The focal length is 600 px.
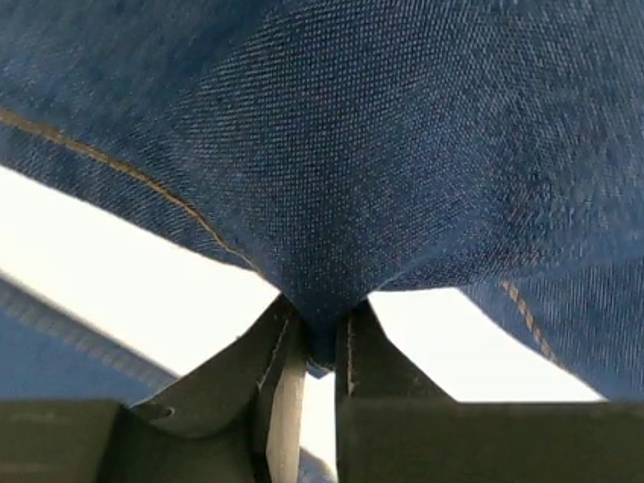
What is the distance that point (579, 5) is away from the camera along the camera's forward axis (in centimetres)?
10.1

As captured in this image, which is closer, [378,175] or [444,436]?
[444,436]

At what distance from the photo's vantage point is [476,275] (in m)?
0.135

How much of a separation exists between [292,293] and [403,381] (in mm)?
48

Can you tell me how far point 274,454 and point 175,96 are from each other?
0.233 ft

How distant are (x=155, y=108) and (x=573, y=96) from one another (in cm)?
8.3

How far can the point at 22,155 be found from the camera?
13.5cm

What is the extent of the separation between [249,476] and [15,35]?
95 mm

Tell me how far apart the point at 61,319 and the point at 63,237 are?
0.123 ft

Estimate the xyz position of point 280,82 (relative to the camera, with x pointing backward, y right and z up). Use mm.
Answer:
(-111, -8, 29)

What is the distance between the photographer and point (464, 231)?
12.9 centimetres

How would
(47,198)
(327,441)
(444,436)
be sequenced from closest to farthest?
1. (444,436)
2. (47,198)
3. (327,441)

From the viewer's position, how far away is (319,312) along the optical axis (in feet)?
0.427

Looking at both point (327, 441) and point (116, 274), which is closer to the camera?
point (116, 274)

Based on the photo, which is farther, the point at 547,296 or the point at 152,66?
the point at 547,296

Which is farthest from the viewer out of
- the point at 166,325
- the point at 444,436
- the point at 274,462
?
the point at 166,325

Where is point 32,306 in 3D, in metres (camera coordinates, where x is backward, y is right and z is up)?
(-0.174, -0.083, -0.019)

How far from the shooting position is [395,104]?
0.112 m

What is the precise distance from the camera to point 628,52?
0.106 meters

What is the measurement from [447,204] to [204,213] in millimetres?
54

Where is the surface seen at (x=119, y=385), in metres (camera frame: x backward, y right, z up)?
(-0.199, -0.067, -0.047)

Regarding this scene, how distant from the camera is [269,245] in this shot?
13.0cm

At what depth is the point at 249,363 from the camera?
0.095 m
